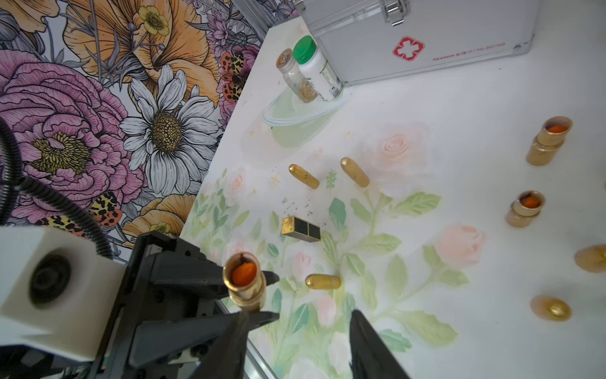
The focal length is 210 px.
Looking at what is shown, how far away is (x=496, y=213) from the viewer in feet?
0.767

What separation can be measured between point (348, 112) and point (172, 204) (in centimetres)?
60.1

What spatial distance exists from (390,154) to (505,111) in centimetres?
13.3

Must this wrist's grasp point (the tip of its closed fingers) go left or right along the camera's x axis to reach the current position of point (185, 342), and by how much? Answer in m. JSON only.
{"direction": "left", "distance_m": 0.064}

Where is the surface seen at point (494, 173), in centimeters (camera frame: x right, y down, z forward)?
(22.8, -2.7, 24.5)

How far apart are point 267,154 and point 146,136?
36.1 centimetres

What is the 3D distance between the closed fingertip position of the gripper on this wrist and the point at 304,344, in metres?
0.278

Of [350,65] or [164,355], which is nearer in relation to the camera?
[164,355]

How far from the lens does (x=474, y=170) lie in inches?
10.12

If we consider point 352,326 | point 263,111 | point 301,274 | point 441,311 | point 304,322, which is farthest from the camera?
point 263,111

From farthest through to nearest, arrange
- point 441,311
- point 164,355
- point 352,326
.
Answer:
point 441,311 → point 164,355 → point 352,326

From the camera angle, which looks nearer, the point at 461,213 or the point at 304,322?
the point at 461,213

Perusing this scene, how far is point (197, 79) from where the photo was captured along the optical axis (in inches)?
25.35

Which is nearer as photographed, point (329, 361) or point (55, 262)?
point (55, 262)

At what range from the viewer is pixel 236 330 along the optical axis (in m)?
0.079

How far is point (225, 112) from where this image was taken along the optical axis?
0.727 meters

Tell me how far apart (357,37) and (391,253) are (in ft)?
0.963

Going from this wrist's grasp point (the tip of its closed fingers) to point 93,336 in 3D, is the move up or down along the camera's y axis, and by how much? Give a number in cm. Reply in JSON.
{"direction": "down", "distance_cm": 2.2}

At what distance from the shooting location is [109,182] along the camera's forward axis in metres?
0.561

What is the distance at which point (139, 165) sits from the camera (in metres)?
0.596

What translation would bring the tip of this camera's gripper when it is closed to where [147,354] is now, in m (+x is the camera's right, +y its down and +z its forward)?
(-0.083, 0.030, 0.022)

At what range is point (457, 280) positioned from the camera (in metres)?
0.237

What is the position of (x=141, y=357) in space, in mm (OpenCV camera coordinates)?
(-86, 81, 116)

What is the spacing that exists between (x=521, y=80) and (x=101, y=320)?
45.2 centimetres

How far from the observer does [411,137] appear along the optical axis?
0.314m

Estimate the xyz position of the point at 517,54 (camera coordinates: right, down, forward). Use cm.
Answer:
(27.1, -16.6, 26.1)

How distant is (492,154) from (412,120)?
4.26 inches
